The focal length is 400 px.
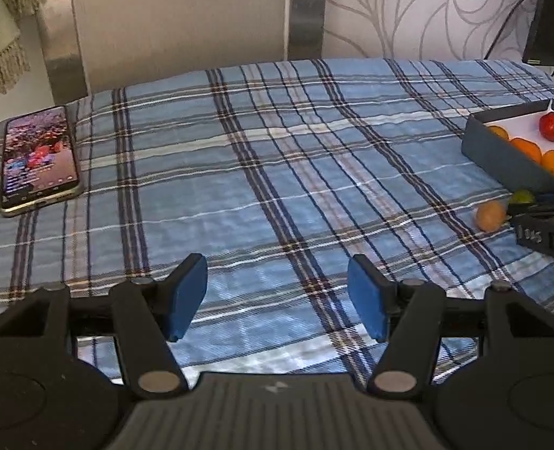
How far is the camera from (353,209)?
301 mm

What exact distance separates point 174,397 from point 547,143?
0.474m

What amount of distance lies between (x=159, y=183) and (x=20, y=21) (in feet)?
1.029

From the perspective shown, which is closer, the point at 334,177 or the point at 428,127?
the point at 334,177

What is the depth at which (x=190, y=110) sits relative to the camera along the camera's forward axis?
386 millimetres

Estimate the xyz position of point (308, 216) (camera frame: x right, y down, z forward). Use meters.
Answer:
(0.023, -0.006, 0.294)

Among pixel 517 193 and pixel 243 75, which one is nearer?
pixel 517 193

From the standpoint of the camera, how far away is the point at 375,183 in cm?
32.2

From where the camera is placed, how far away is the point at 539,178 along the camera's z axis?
0.283 metres

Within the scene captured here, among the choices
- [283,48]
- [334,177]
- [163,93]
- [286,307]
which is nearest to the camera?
[286,307]

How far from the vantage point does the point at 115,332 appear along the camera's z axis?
80 millimetres

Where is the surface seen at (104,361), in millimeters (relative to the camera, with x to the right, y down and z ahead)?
(-96, 79, 201)

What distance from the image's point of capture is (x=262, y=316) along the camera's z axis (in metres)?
0.232

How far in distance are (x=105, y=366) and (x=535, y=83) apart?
0.665 meters

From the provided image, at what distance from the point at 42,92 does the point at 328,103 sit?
1.244 ft

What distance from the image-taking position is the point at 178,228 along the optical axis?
28.0 centimetres

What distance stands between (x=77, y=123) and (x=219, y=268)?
245 millimetres

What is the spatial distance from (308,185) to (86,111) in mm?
255

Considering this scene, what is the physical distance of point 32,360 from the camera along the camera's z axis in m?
0.063

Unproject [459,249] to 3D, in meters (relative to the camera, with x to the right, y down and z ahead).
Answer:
(0.133, 0.021, 0.272)

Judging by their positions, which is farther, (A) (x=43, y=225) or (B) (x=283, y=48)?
(B) (x=283, y=48)

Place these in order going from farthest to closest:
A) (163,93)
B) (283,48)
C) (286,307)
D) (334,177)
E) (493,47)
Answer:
(493,47), (283,48), (163,93), (334,177), (286,307)

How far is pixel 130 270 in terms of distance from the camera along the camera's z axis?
25.0 cm
